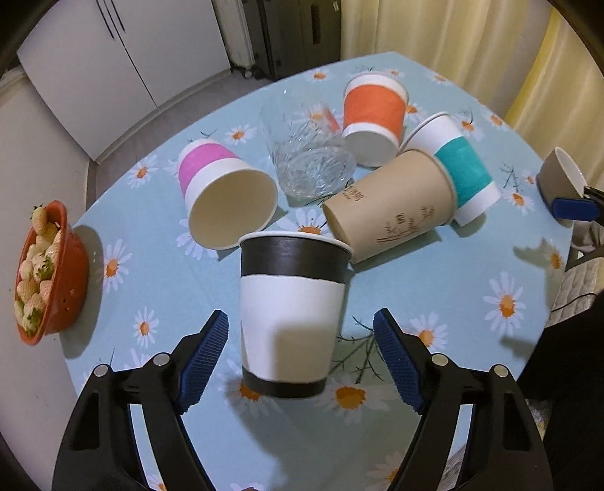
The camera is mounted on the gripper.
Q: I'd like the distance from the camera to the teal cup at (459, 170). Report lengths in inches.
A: 6
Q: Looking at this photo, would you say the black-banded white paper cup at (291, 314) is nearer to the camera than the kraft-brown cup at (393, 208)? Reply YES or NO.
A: YES.
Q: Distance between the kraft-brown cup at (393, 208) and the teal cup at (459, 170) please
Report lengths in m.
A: 0.08
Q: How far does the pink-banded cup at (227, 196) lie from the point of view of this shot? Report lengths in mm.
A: 154
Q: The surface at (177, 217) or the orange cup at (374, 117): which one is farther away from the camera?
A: surface at (177, 217)
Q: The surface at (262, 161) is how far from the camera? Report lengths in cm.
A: 24
